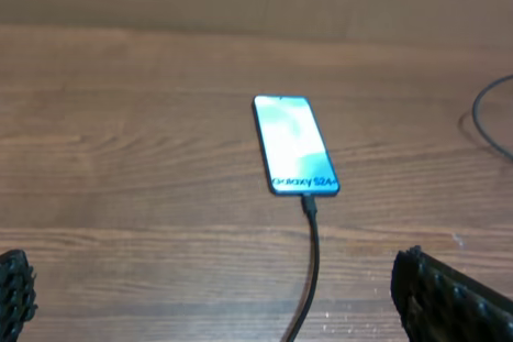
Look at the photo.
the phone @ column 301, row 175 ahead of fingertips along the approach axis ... 26.3 cm
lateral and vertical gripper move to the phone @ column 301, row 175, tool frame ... 10.3 cm to the right / 12.8 cm down
